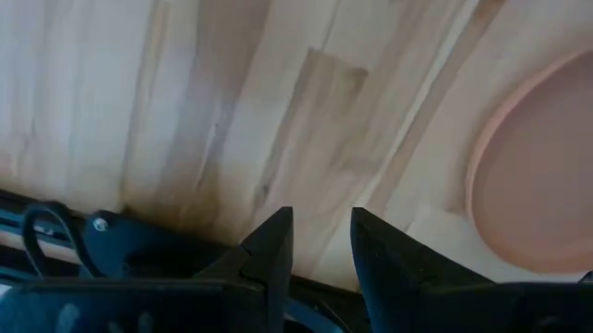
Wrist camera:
| end effector tip to the peach-pink plate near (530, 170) distance | 8.5 in. |
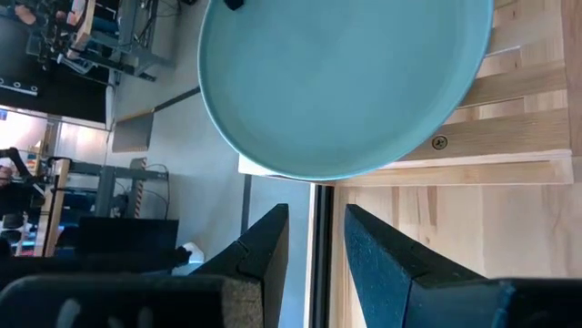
| end effector tip to the mint green plate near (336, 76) distance | 5.1 in. |
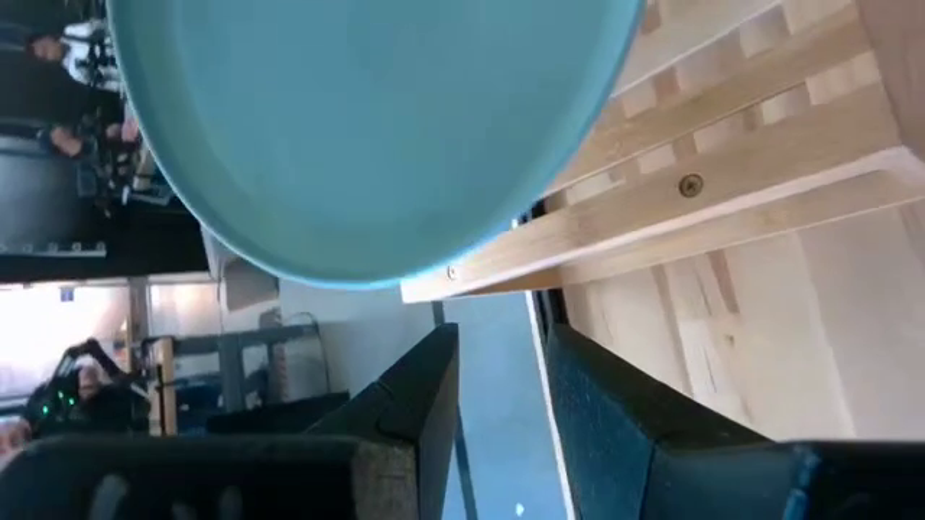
| end effector tip to the blue plate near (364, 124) distance | 3.6 in. |
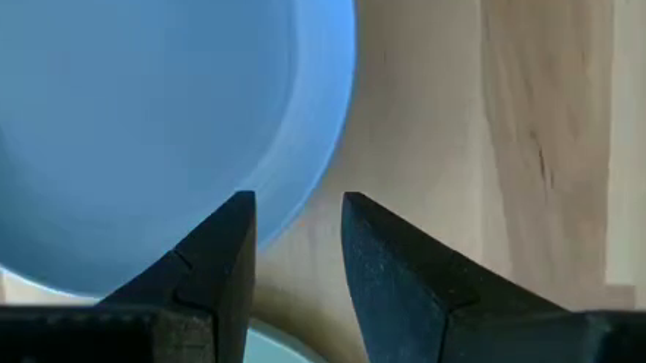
| end effector tip to the blue plate near (106, 19) distance | 5.4 in. |
